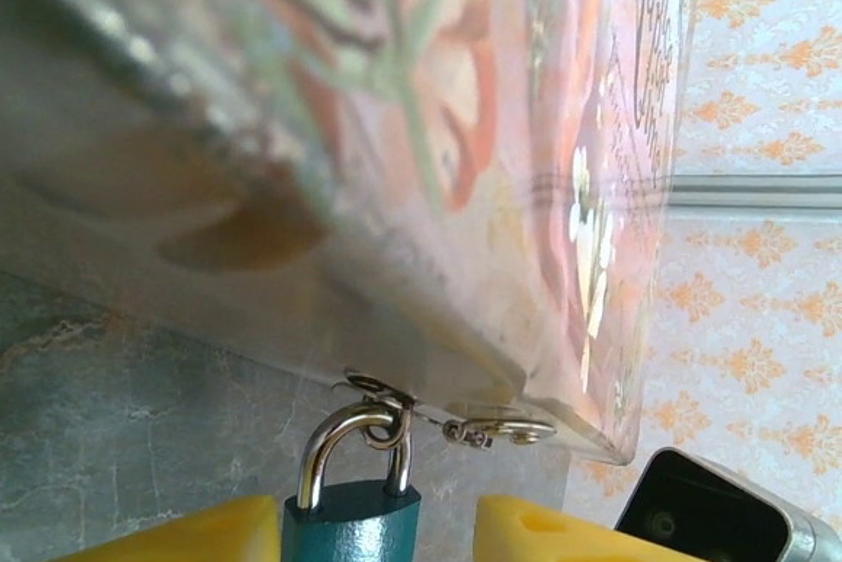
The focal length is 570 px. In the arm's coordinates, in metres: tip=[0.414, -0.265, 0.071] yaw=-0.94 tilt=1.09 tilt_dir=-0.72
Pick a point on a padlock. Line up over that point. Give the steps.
Padlock: at (348, 553)
Spot straight below the gripper: (349, 513)
Offset right in the picture ≈ -0.003 m
Offset up in the picture ≈ -0.007 m
Picture right, in the arm's axes = (cos(yaw), sin(yaw)) = (cos(-0.94), sin(-0.94)) = (0.590, -0.808)
Picture up, in the arm's axes = (-sin(yaw), cos(yaw)) = (0.808, 0.590)
Move = offset right * picture right + offset up * picture up = -0.003 * (0.590, -0.808) + (-0.007) * (0.808, 0.590) = (-0.007, -0.002) m
New position = tip + move = (0.414, -0.265) + (-0.007, -0.002) = (0.407, -0.267) m
Length of the move = sqrt((-0.007)^2 + (-0.002)^2) = 0.007 m
Lined up already (within 0.02 m)? 0.007 < 0.02, so yes
